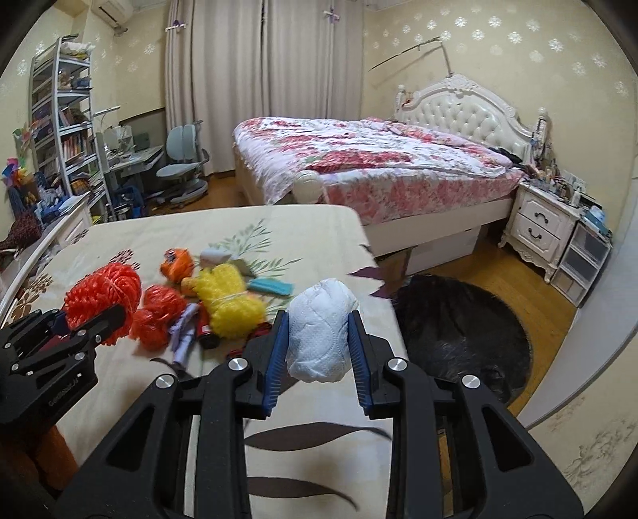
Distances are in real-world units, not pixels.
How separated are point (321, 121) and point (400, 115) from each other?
1.145 m

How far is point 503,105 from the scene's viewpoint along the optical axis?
1.370 meters

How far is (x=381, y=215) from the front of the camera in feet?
2.991

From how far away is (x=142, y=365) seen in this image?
0.194 meters

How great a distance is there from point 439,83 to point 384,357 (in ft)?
9.460

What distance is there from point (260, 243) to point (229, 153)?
2.774m

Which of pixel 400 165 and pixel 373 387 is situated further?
pixel 400 165

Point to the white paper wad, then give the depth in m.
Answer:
[319,329], 0.116 m

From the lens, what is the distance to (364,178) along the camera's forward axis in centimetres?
79.2

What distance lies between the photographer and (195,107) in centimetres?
213.3

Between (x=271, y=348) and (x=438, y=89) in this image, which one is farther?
(x=438, y=89)

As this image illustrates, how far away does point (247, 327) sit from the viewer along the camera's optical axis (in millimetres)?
228

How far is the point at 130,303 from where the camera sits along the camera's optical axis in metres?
0.142

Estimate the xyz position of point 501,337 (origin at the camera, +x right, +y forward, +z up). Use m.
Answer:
(0.331, 0.340, -0.145)

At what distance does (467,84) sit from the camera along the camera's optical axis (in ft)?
5.199

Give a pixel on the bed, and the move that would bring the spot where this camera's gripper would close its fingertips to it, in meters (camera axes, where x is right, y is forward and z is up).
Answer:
[311, 399], offset (-0.008, 0.061, -0.088)

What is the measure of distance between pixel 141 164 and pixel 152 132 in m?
0.918

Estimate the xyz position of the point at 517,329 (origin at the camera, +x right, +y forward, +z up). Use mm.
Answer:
(351, 317, -126)

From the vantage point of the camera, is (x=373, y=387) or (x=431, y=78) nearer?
(x=373, y=387)
